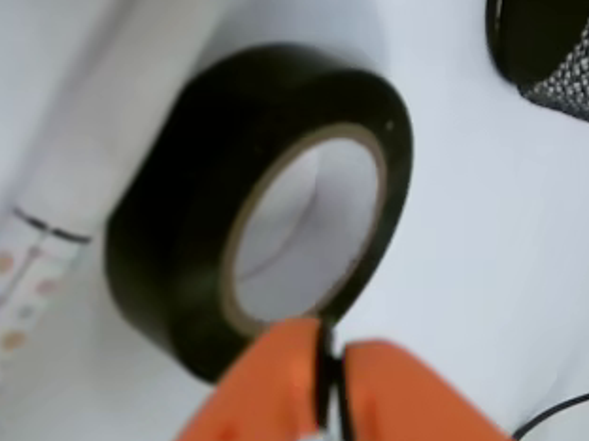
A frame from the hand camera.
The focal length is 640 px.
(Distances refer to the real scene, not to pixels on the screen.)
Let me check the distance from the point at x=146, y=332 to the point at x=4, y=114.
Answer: 4.3 cm
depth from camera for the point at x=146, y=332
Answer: 11.2 cm
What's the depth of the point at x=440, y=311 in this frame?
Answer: 23.8 cm
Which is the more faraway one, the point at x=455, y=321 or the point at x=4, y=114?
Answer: the point at x=455, y=321
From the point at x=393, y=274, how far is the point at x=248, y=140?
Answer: 10.5 cm
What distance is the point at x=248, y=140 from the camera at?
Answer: 9.8 cm
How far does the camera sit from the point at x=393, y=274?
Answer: 19.3 cm
